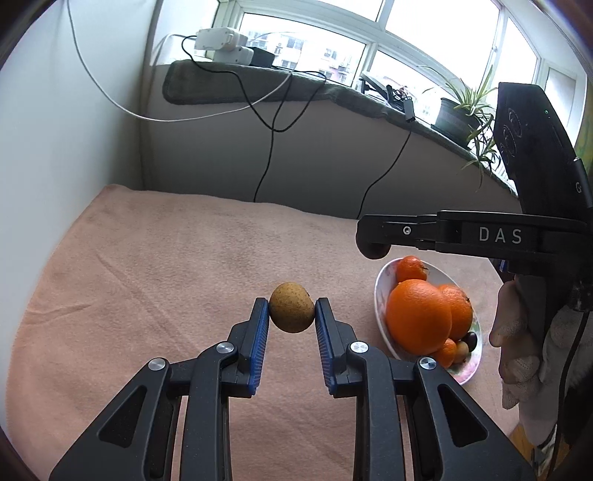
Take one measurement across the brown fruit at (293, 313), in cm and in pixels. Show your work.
Actual size ≈ 2.8 cm
Opposite edges: (278, 285), (302, 330)
Size in pixels = √((302 − 278)² + (330 − 285)²) = 51 px
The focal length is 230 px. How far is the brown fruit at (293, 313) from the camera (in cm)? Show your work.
Distance = focal length × actual size ÷ size in pixels = 230 × 2.8 ÷ 51 = 12.6 cm
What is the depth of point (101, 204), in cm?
23.8
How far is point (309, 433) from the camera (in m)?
0.13
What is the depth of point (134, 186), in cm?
37.8
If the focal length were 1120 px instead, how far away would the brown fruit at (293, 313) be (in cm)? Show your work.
Distance = focal length × actual size ÷ size in pixels = 1120 × 2.8 ÷ 51 = 61.5 cm
